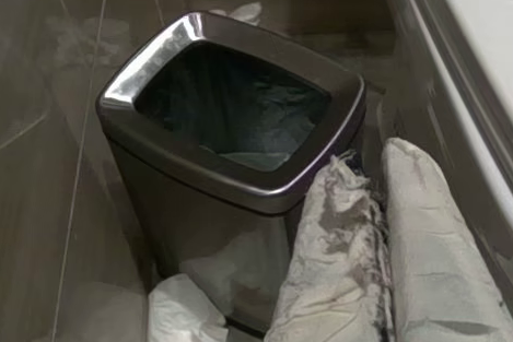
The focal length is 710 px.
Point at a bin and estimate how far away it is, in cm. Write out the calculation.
Pixel: (229, 107)
Opposite edges: (157, 265), (269, 32)
Size in pixels = √((269 − 157)² + (265 − 32)²) = 259 px
Real size ≈ 27.5 cm
Depth = focal length × real size ÷ size in pixels = 710 × 27.5 ÷ 259 = 75.4 cm
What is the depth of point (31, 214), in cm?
47.3
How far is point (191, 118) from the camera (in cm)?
72.6
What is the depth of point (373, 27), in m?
1.08
